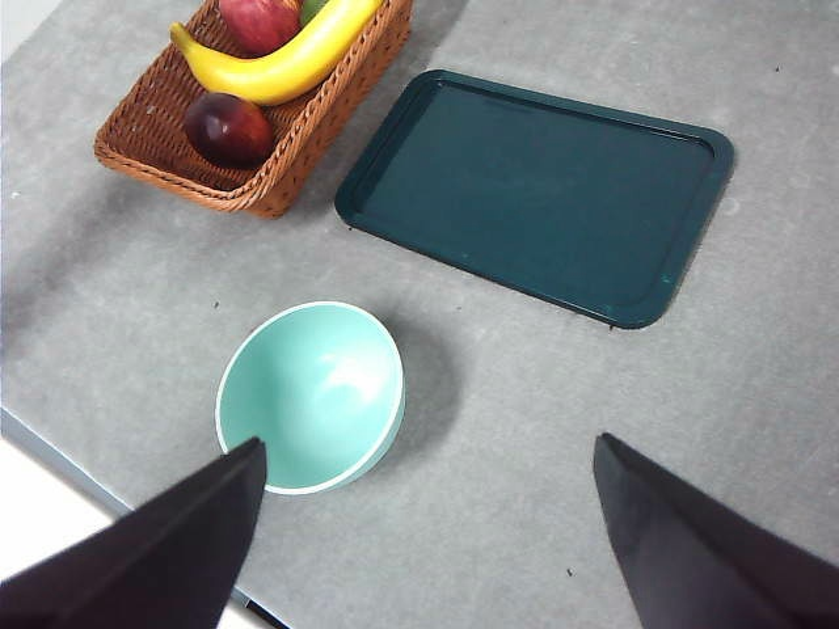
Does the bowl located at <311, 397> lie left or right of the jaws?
left
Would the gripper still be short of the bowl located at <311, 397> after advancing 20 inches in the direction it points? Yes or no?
no
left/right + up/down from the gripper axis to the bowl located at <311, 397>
left: 3.2 inches / down: 5.1 inches
